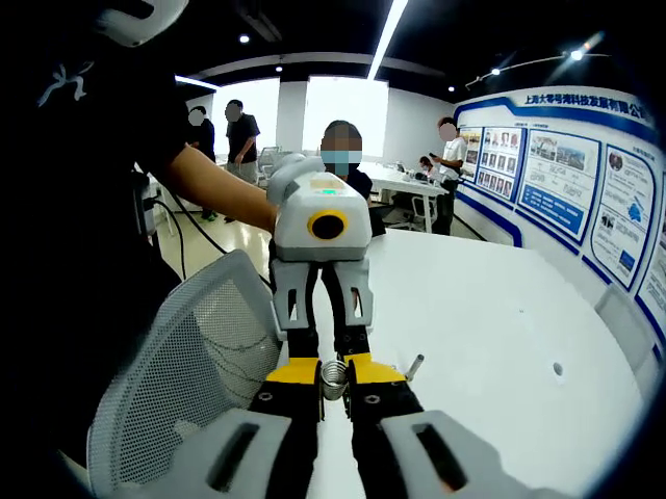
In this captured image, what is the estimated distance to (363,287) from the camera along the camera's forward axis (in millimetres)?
180

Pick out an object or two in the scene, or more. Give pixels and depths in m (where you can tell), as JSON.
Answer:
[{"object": "spring", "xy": [333, 379], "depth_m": 0.108}, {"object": "grey mesh chair", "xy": [198, 343]}]

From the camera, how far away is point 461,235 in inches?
120.81

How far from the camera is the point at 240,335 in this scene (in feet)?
1.000

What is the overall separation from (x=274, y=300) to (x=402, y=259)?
53.4 cm

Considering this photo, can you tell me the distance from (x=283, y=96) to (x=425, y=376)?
16.898ft

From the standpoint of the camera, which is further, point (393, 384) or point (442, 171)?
point (442, 171)

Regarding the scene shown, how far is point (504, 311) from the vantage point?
43.3 cm

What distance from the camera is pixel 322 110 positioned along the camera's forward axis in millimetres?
3843

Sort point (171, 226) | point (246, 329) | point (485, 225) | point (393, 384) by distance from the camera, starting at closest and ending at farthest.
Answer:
point (393, 384)
point (246, 329)
point (171, 226)
point (485, 225)

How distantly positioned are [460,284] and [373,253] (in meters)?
0.277

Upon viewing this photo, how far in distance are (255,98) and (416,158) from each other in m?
3.818

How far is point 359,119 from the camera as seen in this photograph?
3879 millimetres

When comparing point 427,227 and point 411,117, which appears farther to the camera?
point 411,117

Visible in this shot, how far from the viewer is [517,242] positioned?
2.081 m

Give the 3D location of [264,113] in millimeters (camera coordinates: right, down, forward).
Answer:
(-1571, -3141, 3873)

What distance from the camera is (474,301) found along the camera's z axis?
1.540 feet

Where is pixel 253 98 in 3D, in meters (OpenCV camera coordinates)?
(-1.854, -3.543, 3.681)
